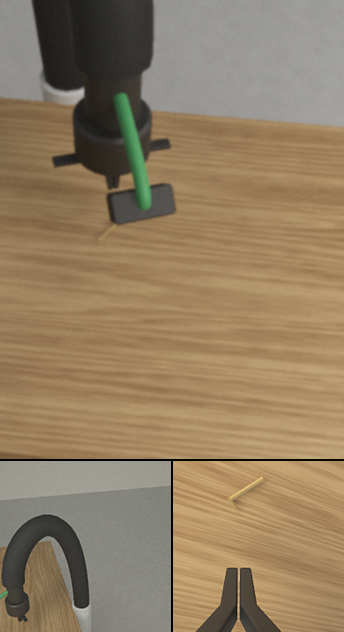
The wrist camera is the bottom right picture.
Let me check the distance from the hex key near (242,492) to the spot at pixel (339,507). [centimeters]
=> 8.9 cm
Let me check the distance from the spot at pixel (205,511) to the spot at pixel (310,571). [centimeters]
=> 13.7 cm
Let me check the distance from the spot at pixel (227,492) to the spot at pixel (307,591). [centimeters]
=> 16.4 cm
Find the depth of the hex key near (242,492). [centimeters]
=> 21.2 cm
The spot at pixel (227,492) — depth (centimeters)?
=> 21.5 cm
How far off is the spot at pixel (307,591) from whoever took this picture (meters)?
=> 0.315 m
